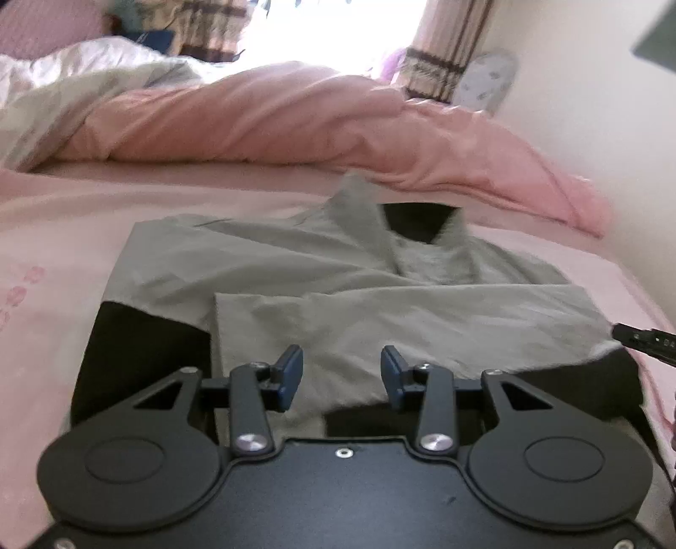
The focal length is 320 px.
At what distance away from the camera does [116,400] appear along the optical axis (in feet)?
0.399

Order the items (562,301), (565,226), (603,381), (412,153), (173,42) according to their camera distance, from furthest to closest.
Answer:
1. (173,42)
2. (565,226)
3. (412,153)
4. (562,301)
5. (603,381)

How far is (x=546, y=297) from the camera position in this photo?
32.2 cm

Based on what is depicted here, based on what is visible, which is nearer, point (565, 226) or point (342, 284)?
point (342, 284)

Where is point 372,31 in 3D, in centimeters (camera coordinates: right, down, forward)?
(20.3, -215.2, 214.7)

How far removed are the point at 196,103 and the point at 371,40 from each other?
2604 mm

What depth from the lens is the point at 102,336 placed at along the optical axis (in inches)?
5.73

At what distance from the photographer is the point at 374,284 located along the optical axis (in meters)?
0.266

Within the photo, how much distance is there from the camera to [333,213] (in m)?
0.318

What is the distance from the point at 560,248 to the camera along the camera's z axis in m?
0.530

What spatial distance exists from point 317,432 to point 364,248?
0.614 feet

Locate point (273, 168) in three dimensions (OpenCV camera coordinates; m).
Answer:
(-0.121, -0.164, 0.460)

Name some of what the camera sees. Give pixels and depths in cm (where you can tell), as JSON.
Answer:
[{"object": "grey sleeve", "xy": [402, 321], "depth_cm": 24.1}, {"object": "pale wall", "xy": [592, 127], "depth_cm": 117.0}, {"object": "bunched pink duvet", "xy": [296, 127], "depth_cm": 43.3}, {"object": "white quilt", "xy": [64, 85]}]

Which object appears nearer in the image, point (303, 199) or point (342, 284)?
point (342, 284)

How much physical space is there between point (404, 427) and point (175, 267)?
0.193 m

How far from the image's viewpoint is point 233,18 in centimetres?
134.8

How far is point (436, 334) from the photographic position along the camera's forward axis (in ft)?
0.793

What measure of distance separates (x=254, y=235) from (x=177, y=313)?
11.0 centimetres
